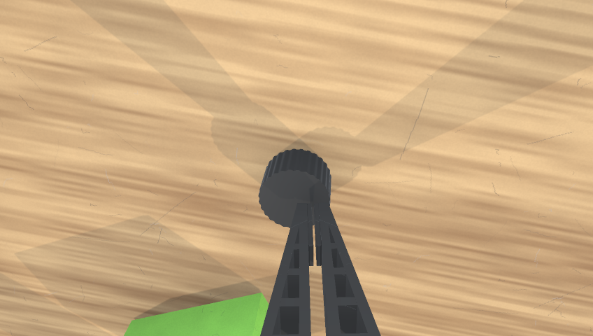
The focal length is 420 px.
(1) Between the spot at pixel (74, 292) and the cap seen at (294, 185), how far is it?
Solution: 16.5 centimeters
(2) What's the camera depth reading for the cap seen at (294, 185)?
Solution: 17.1 centimeters
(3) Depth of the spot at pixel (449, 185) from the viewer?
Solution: 18.5 centimeters
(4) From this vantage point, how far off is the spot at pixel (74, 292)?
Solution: 24.7 centimeters
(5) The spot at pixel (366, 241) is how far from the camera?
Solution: 20.6 centimeters
